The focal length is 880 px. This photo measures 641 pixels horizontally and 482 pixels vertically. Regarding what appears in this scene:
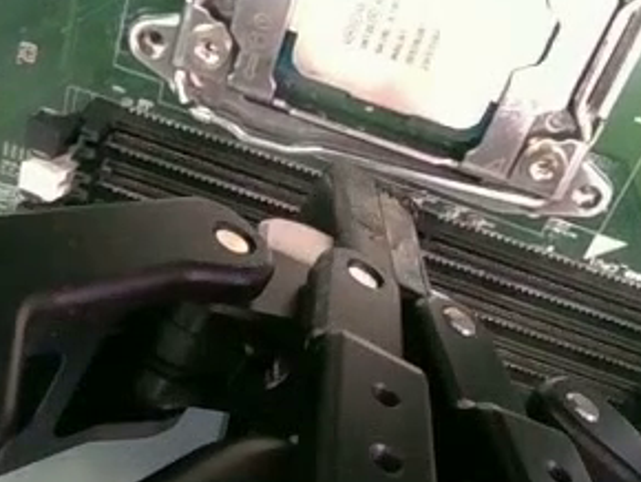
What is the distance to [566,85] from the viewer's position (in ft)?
0.548

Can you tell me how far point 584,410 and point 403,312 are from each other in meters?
0.029

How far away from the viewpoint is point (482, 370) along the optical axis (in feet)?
0.393

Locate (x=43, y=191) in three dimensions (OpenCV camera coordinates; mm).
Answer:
(-57, -10, 179)

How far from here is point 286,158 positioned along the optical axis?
0.614ft

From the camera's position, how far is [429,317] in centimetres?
12.7

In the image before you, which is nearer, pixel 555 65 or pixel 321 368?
pixel 321 368

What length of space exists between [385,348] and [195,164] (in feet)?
0.300

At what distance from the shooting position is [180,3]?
0.175 metres

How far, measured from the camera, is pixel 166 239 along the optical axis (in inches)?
4.22

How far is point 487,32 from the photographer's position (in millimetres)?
163

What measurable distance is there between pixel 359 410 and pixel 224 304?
2.8 centimetres

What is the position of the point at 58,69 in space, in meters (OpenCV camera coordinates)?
(-0.056, -0.036, 0.186)

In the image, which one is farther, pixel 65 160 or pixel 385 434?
pixel 65 160

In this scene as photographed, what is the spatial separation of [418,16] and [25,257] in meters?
0.097

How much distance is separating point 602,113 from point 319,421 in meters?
0.107

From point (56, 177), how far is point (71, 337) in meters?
0.092

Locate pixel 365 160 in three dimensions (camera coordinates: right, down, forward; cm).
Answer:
(0.9, -1.7, 18.4)

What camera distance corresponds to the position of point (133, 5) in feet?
0.580

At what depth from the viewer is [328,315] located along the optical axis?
0.109 metres
